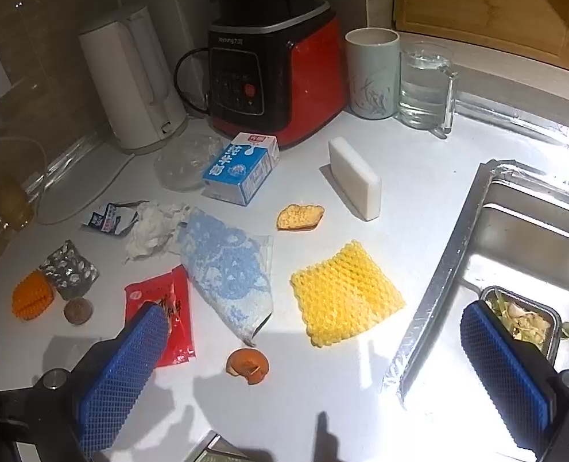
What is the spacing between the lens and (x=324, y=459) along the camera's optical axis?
25.8 centimetres

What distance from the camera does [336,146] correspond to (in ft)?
1.401

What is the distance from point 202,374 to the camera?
1.077 feet

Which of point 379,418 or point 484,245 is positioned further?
point 484,245

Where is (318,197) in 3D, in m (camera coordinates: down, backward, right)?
(-0.044, -0.459, 0.045)

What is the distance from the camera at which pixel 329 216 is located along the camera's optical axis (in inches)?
17.15

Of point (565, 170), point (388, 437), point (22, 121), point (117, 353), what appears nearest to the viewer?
point (117, 353)

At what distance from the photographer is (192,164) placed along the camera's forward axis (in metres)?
0.506

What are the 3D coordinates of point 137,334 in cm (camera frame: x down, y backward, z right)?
(3.1, -9.5, -4.3)

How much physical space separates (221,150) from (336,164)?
185 mm

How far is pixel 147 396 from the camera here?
31.8 centimetres

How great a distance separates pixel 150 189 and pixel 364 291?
368 millimetres

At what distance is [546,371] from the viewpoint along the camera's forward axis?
0.066 metres

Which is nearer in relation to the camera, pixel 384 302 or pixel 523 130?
pixel 384 302

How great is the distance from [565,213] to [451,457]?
396mm

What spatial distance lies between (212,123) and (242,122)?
13.0 centimetres

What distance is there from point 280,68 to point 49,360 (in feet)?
1.625

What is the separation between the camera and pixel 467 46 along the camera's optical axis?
20.59 inches

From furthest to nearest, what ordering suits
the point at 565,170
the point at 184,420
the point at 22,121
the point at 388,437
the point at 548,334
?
1. the point at 22,121
2. the point at 548,334
3. the point at 565,170
4. the point at 184,420
5. the point at 388,437

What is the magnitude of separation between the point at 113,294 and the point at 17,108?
418mm

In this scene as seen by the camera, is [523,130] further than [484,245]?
No

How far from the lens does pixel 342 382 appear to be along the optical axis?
302 millimetres

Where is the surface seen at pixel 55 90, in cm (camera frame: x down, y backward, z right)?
(-26.0, -54.5, -45.3)
